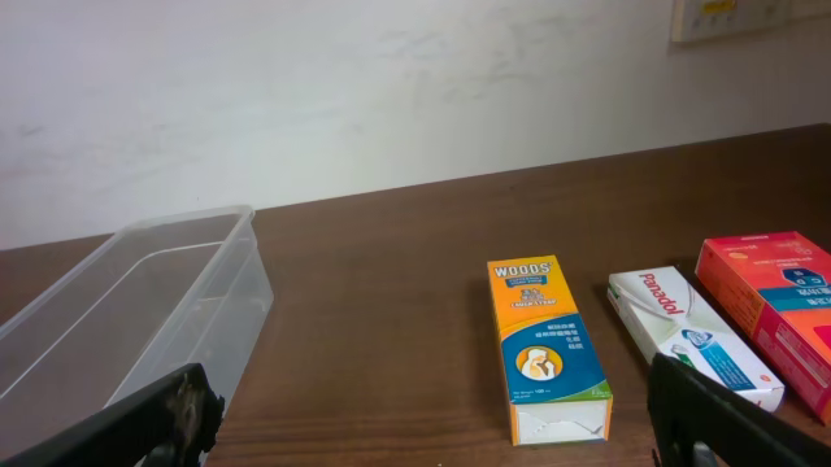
If the right half of the photo were blacked out, could you still see the part of the container at (160, 305)?
A: no
B: yes
-> B
To get the yellow cough syrup box at (555, 380) out of the picture by the shortest sideways route, do I slide it left or right?
A: left
B: right
-> B
